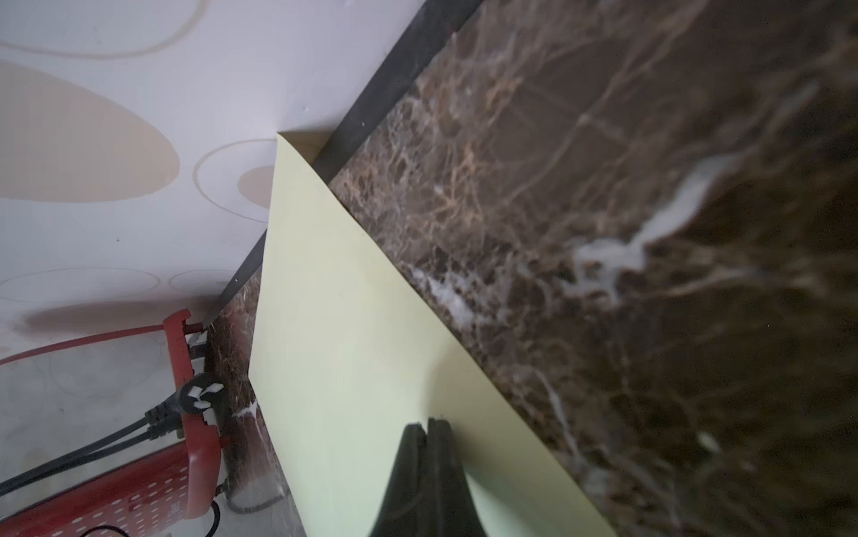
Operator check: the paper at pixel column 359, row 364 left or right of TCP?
Pretty sure it's left.
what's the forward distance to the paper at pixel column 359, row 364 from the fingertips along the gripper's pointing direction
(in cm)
The paper at pixel column 359, row 364: 3.3 centimeters.
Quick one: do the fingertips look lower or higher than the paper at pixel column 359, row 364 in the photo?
The fingertips are lower in the photo.
